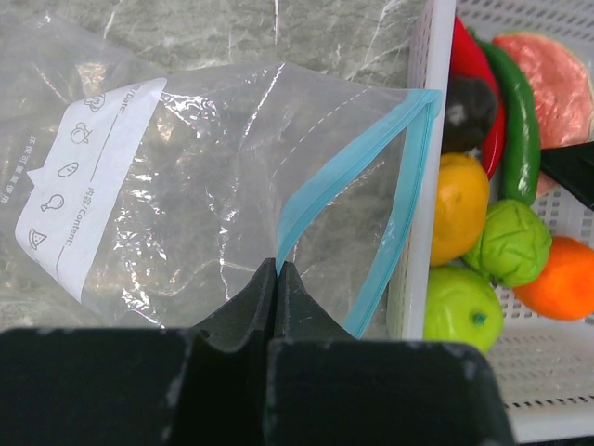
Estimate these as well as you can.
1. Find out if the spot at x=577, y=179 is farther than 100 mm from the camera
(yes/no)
yes
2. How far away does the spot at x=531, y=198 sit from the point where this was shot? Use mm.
306 mm
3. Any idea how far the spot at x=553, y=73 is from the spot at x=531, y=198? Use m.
0.107 m
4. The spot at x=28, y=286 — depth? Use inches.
10.7 in
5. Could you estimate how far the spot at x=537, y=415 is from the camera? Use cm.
29.5 cm
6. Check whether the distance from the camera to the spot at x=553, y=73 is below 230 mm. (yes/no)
no
